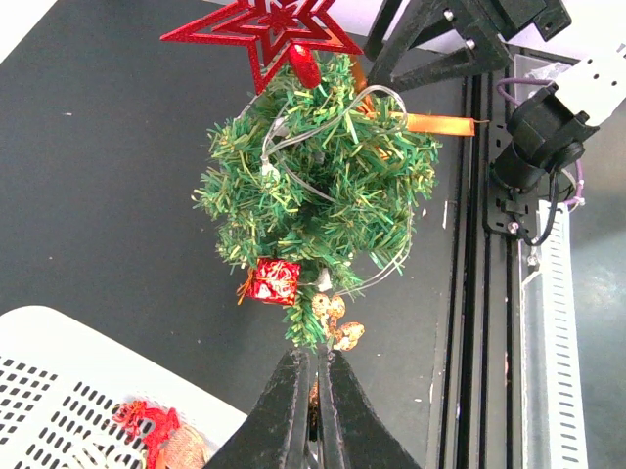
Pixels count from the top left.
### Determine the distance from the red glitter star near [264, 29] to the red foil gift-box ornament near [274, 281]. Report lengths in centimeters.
The straight-line distance between the red glitter star near [264, 29] and the red foil gift-box ornament near [274, 281] is 18.0 centimeters.

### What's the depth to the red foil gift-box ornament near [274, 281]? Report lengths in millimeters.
The red foil gift-box ornament near [274, 281] lies at roughly 294 millimeters from the camera.

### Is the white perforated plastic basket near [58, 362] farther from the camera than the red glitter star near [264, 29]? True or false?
true

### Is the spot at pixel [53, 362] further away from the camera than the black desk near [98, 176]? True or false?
false

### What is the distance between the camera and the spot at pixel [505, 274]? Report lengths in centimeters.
The camera is separated from the spot at pixel [505, 274] by 50.0 centimeters.

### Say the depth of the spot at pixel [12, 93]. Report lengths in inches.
The camera sees the spot at pixel [12, 93] at a depth of 21.9 inches.

